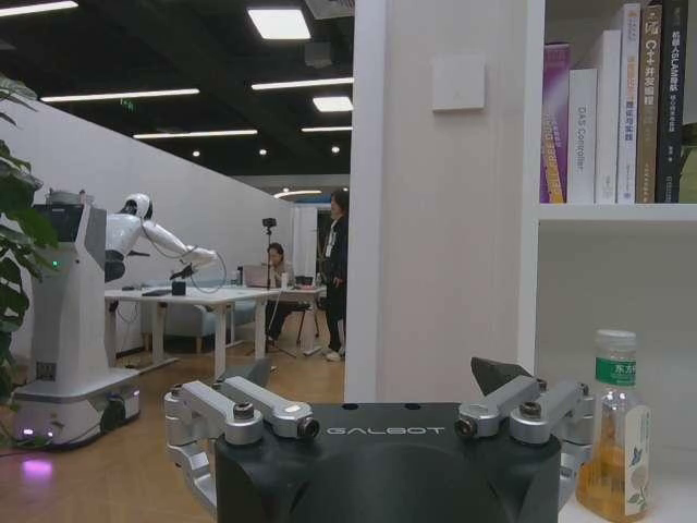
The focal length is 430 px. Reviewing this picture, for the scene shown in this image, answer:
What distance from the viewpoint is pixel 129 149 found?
4187 mm

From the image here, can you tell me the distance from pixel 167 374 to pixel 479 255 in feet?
11.446

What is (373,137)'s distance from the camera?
2.453 ft

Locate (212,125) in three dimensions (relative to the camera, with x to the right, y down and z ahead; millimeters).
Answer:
(-2286, -2374, 7254)

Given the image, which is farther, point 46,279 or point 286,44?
point 286,44

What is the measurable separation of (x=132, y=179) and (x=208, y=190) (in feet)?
4.231

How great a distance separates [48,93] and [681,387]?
822.0cm

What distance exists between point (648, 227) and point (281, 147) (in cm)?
702.8

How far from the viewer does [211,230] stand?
5.499 metres

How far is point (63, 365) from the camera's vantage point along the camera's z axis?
219.2 centimetres

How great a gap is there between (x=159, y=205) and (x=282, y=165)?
290.9 cm

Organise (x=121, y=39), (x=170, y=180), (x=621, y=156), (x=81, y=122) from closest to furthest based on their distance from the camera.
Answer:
1. (x=621, y=156)
2. (x=81, y=122)
3. (x=170, y=180)
4. (x=121, y=39)

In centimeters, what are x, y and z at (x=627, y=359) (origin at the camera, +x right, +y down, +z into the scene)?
(30.7, 10.2, 46.7)

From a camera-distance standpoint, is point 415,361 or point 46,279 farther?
point 46,279

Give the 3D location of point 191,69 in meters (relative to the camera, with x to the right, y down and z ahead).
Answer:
(-2.046, -2.569, 5.584)

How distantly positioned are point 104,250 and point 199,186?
121.11 inches

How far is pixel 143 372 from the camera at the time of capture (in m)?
3.566

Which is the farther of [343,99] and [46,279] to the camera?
[343,99]

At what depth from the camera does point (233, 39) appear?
564.8 cm

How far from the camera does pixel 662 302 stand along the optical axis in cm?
65.0

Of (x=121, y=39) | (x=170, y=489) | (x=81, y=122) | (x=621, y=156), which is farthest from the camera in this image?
(x=121, y=39)

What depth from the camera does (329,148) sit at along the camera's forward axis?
22.959ft

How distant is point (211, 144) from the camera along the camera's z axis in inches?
287.63
